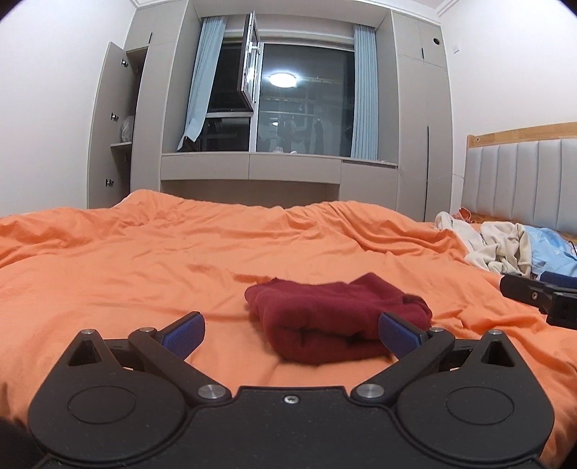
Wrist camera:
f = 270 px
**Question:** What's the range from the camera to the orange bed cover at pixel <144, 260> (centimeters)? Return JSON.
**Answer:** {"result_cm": 63.4}

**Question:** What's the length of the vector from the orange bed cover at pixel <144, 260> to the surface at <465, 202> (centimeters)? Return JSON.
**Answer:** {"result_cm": 175.9}

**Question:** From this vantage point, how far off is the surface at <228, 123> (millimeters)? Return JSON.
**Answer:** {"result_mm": 2494}

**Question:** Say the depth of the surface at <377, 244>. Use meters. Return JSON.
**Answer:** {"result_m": 0.970}

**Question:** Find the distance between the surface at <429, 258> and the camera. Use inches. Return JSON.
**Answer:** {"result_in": 31.1}

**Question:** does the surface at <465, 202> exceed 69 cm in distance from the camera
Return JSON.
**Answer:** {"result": true}

